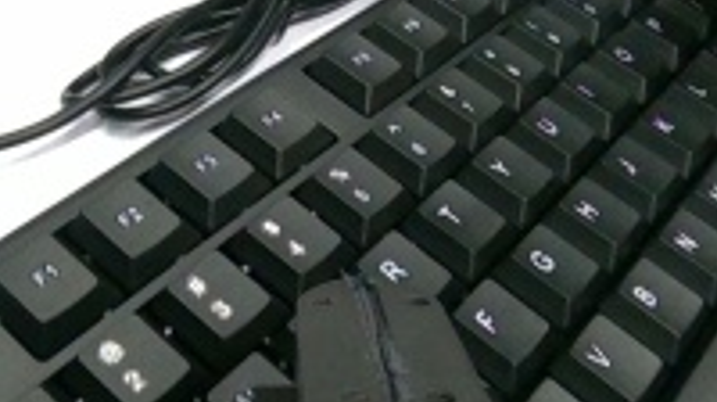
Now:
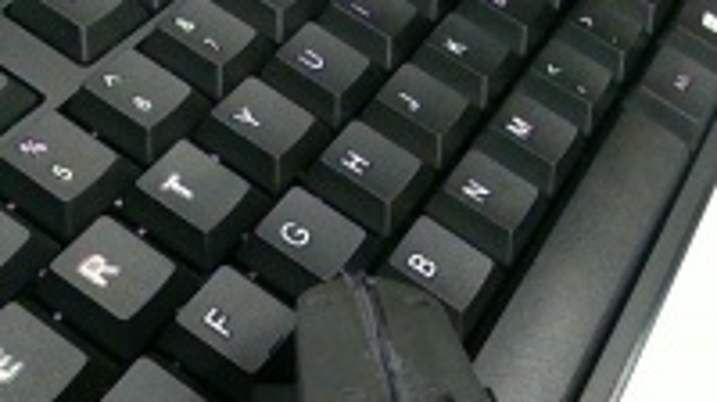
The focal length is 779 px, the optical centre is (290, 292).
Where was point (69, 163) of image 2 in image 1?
[367, 189]
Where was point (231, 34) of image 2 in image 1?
[483, 101]
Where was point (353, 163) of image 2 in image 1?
[585, 210]
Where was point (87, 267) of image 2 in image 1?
[384, 268]
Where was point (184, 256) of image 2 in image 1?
[451, 270]
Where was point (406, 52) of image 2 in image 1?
[623, 126]
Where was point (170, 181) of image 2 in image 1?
[443, 210]
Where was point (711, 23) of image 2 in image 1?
out of view
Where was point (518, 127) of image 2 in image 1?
out of view
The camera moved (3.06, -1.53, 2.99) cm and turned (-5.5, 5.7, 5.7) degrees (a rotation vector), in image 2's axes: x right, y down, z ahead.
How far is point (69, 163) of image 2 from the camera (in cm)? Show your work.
Same point in image 1: (367, 189)
Lens distortion: small
With the camera's turn undone = (367, 189) rotated by (5.5, -5.7, -5.7) degrees = (276, 109)
Parallax in x = 276 - 69 = 207 px
Pixels from centre = 276 - 290 = -14 px
Depth = (focal length * move right - pixels from centre * move ahead) / parallax = (779 * 3.06 - (-14) * 2.99) / 207 = (2383.74 - (-41.86)) / 207 = 2425.6 / 207 = 11.7 cm
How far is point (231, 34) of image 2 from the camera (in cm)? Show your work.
Same point in image 1: (483, 101)
Lens distortion: small
With the camera's turn undone = (483, 101) rotated by (5.5, -5.7, -5.7) degrees = (383, 9)
Parallax in x = 383 - 231 = 152 px
Pixels from centre = 383 - 290 = 93 px
Depth = (focal length * move right - pixels from centre * move ahead) / parallax = (779 * 3.06 - 93 * 2.99) / 152 = (2383.74 - 278.07) / 152 = 2105.67 / 152 = 13.9 cm
